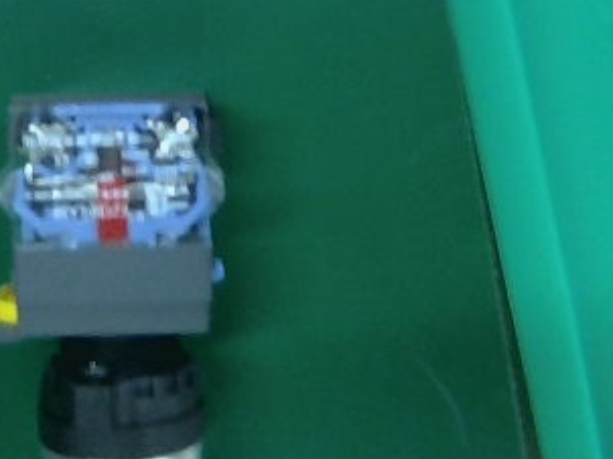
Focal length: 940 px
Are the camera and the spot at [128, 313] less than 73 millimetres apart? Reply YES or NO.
NO
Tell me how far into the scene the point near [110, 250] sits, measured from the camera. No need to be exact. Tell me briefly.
Around 154 millimetres.
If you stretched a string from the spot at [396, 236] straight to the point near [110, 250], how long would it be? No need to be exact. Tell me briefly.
57 millimetres or so.
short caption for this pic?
A grey and blue electrical switch-like part with a black collar lies on a green surface.
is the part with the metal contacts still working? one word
Unknown
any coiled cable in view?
No, none visible.
